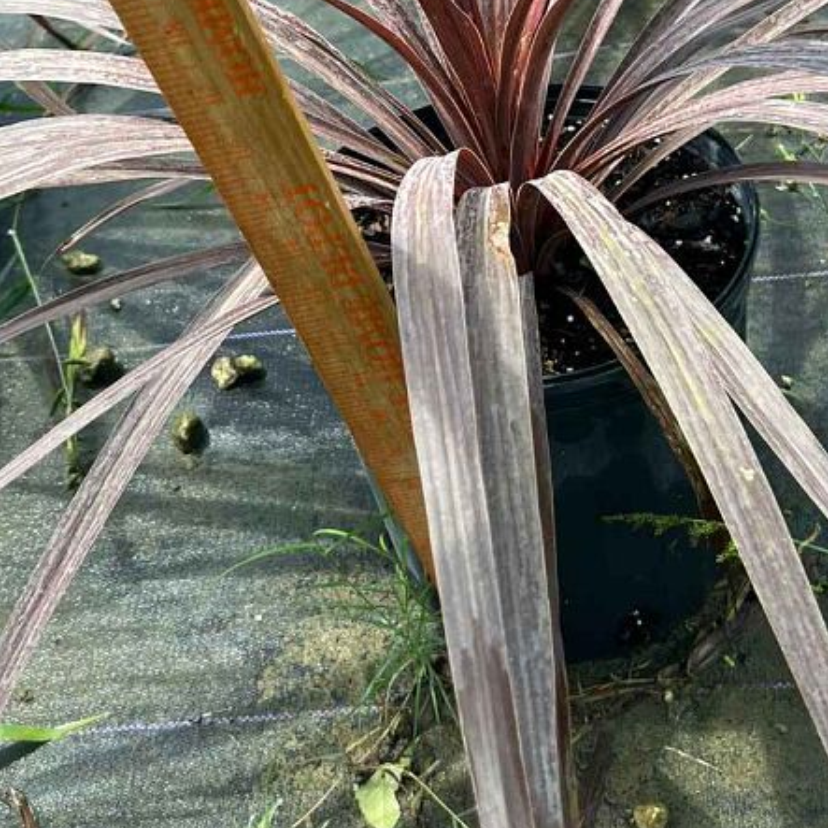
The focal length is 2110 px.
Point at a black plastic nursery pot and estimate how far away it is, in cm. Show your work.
Position in the image: (636, 462)
Opposite edges: (595, 656), (711, 133)
Size in the image = sqrt((711 - 595)^2 + (656 - 133)^2) = 536 px
Actual size: about 26.9 cm
Distance from the camera = focal length * actual size / size in the image = 2110 * 26.9 / 536 = 105.9 cm
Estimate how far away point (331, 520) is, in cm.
121.5
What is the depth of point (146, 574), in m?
1.21
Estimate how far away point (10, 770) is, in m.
1.12
